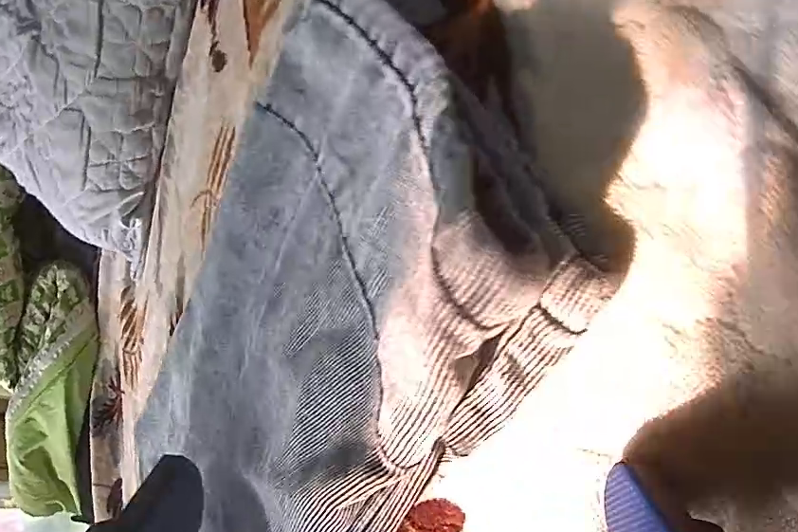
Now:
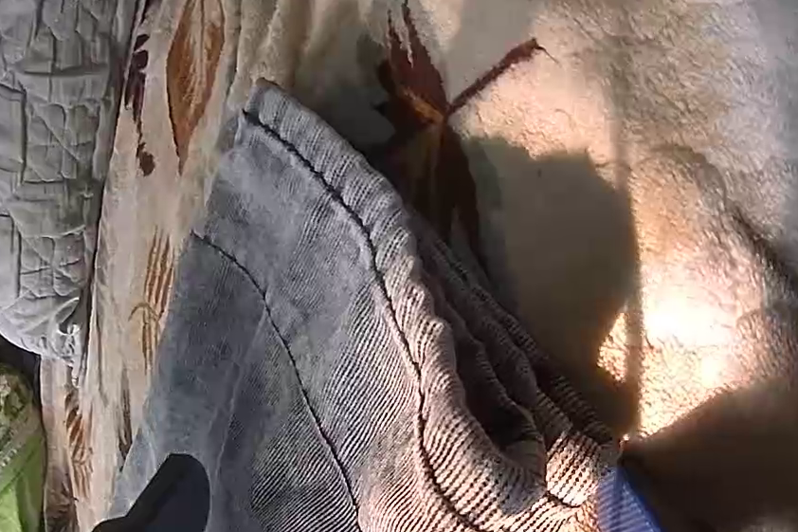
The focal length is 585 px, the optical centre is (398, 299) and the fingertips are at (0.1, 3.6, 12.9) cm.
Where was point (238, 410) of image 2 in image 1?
[282, 269]
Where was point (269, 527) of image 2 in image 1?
[297, 373]
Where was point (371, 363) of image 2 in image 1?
[404, 202]
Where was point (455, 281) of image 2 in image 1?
[484, 129]
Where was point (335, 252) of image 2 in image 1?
[382, 111]
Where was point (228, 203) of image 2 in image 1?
[290, 73]
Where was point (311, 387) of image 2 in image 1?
[350, 233]
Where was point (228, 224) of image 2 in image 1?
[289, 93]
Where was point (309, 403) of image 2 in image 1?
[347, 249]
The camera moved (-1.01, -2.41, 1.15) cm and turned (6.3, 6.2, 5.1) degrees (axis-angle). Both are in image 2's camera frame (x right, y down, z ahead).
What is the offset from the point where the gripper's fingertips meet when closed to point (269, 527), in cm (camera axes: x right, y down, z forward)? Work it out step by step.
Match in image 1: (297, 373)
Lens distortion: too large to triangulate
Depth ~ 17.9 cm
Right of the camera ~ -4.2 cm
Down from the camera ~ 7.5 cm
Offset = (right, down, depth) - fingertips = (-4.2, 7.5, 17.9) - (0.1, 3.6, 12.9) = (-4.3, 3.9, 5.0) cm
Between the fingers? no
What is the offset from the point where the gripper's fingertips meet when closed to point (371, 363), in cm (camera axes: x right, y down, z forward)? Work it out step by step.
Match in image 1: (404, 202)
Lens distortion: small
Without the rotation = (404, 202) rotated by (-6.3, -6.2, -5.1) degrees = (335, 269)
Disparity in y = 269 - 363 = -94 px
Pixels from centre = 269 - 299 = -30 px
Depth = (focal length * move down - pixels from centre * move ahead) / disparity = (585 * (-2.41) - (-30) * 1.15) / (-94) = (-1409.85 - (-34.5)) / (-94) = -1375.35 / (-94) = 14.6 cm
Right of the camera = (x - centre x) * depth / focal length = (371 - 398) * 14.6 / 585 = -0.7 cm
Down from the camera = (y - centre y) * depth / focal length = (363 - 299) * 14.6 / 585 = 1.6 cm
Offset = (right, down, depth) - fingertips = (-0.7, 1.6, 14.6) - (0.1, 3.6, 12.9) = (-0.8, -2.0, 1.7) cm
Between the fingers? no
